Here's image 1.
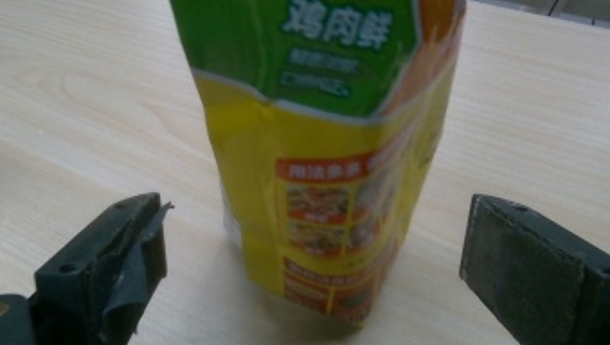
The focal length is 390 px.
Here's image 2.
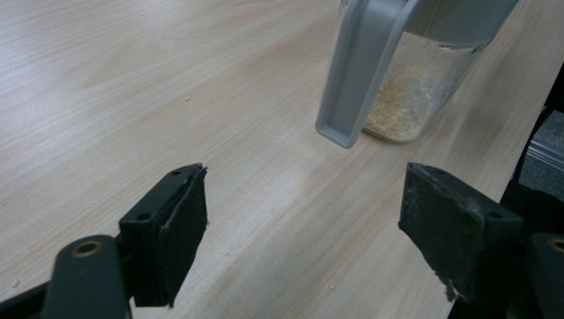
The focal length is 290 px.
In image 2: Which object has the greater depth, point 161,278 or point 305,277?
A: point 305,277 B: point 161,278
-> A
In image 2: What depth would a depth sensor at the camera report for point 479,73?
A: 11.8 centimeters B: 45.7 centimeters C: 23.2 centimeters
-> C
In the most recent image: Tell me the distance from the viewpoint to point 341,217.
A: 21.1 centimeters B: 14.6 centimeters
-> B
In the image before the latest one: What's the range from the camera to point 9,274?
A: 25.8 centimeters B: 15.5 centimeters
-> B
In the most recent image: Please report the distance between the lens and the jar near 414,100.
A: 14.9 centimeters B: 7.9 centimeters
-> A
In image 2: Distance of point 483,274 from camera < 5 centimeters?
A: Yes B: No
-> B
